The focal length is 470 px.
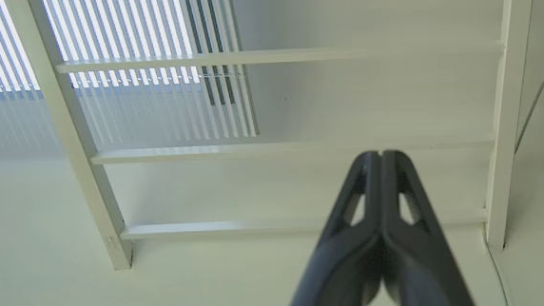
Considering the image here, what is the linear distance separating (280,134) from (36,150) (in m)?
0.65

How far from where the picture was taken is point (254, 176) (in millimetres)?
1136

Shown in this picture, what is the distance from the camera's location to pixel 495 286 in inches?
37.76

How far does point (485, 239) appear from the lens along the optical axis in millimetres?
982

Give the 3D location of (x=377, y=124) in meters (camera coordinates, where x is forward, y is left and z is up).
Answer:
(1.099, -0.256, 0.070)

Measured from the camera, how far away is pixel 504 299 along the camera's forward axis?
0.95 m

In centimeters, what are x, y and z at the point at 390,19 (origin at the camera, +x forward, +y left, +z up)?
(102.3, -27.1, 30.8)

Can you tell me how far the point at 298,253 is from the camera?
3.539 feet

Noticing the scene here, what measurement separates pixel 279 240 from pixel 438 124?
466mm

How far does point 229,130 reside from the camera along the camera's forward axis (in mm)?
1091

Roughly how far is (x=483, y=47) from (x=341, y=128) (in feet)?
1.40

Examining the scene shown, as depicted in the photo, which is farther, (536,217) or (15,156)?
(15,156)

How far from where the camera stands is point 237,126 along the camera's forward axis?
108.3cm

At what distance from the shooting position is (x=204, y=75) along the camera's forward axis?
101.3cm

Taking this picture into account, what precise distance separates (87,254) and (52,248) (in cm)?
8.7

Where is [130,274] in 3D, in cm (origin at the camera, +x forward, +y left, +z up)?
(115.6, 31.2, -27.5)

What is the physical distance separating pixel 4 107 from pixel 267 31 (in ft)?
2.34

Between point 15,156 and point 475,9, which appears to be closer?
point 475,9

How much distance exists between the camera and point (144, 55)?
97.1cm

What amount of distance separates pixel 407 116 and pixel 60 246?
2.877 ft
